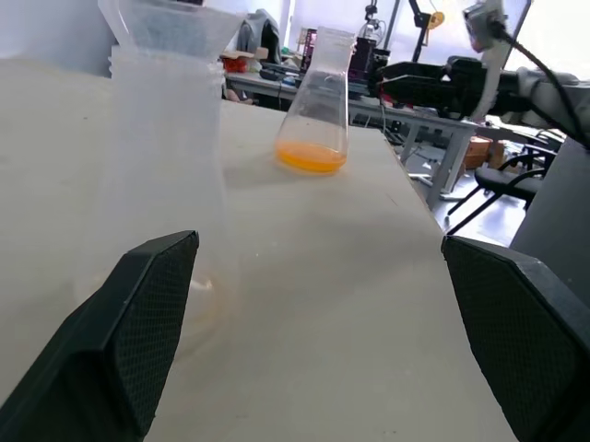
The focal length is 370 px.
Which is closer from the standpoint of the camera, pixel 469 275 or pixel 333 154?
pixel 469 275

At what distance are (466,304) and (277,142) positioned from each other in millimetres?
399

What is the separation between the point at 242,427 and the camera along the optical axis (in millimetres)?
153

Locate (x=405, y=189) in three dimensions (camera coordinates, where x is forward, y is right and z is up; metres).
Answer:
(0.484, 0.148, 0.042)

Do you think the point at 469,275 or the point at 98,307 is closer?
the point at 98,307

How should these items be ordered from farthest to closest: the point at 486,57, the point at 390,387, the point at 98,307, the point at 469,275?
the point at 486,57
the point at 390,387
the point at 469,275
the point at 98,307

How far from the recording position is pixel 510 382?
7.0cm

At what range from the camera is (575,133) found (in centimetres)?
36.6

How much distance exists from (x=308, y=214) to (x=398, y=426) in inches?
8.73

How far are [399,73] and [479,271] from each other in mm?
370

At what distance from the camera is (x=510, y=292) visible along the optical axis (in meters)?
0.071

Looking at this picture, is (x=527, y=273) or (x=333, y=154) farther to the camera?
(x=333, y=154)

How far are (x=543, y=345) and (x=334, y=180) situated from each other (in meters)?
0.406

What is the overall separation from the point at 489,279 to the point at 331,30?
38.0cm

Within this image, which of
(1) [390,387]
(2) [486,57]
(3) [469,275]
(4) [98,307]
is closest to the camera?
(4) [98,307]

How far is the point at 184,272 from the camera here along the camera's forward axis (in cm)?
9.2

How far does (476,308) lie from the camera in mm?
83

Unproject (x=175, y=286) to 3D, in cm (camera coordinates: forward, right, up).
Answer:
(8.4, -2.7, -1.5)

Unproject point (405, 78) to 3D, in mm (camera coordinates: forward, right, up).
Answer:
(387, 119, 152)

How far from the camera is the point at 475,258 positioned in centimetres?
8.6

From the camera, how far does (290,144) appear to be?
0.454 m

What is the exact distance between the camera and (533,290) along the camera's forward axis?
0.066m
